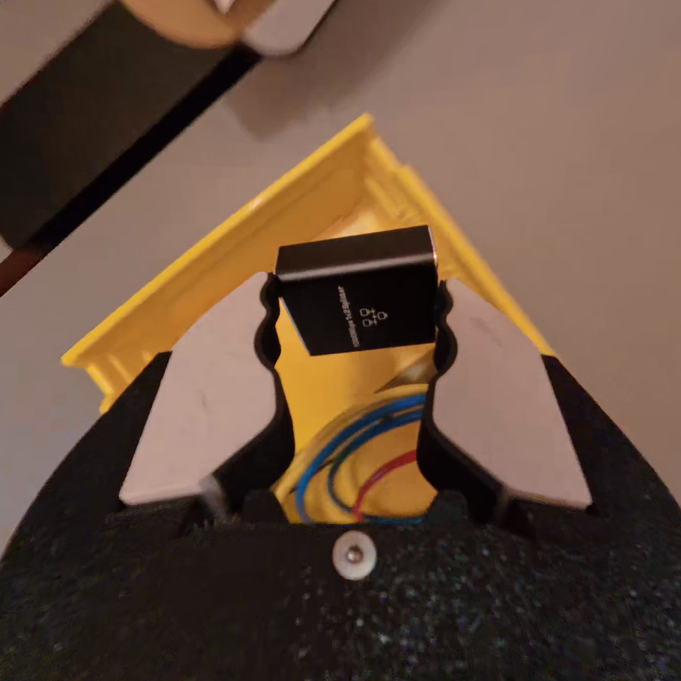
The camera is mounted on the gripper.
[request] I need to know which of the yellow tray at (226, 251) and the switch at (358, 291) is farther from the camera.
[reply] I think the yellow tray.
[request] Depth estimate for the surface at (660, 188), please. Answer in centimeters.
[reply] I'd estimate 26.2 cm.
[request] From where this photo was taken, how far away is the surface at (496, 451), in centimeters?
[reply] Roughly 6.8 cm from the viewpoint.
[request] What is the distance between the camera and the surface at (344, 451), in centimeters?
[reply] That's 22.7 cm.
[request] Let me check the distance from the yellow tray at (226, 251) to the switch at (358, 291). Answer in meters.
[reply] Straight line: 0.116 m.
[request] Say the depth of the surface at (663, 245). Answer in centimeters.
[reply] Roughly 26.8 cm.
